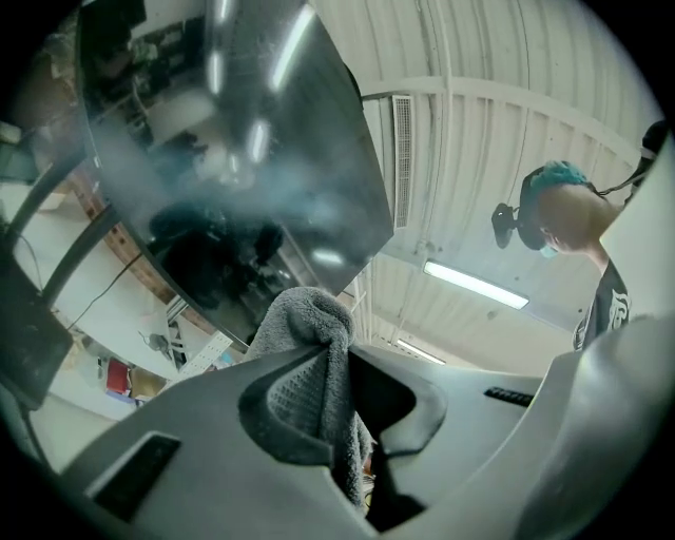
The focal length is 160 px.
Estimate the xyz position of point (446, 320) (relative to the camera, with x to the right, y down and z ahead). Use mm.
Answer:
(1962, 966, 2499)

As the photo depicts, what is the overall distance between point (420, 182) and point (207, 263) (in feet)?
6.238

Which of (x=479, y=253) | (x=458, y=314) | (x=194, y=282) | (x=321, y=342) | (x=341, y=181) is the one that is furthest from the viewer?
(x=458, y=314)

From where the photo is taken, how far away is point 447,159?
99.8cm

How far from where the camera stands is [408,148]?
1132mm

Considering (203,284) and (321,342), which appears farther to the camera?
(203,284)

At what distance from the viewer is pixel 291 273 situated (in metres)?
0.412

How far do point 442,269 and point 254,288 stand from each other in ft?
5.777

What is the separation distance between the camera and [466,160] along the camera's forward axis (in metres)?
1.066

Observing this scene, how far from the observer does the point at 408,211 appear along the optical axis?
5.187 ft

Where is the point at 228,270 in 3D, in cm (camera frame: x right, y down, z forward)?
(-23.3, 0.8, 30.2)

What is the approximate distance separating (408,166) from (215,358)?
1.968m

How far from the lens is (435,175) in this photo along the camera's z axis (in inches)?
53.27

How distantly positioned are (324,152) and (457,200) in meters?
1.642

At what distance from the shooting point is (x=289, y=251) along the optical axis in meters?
0.393

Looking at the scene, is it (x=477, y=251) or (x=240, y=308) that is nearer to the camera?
(x=240, y=308)

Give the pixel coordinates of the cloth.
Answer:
[307,317]

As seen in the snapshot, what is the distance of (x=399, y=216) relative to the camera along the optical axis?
1.602 meters
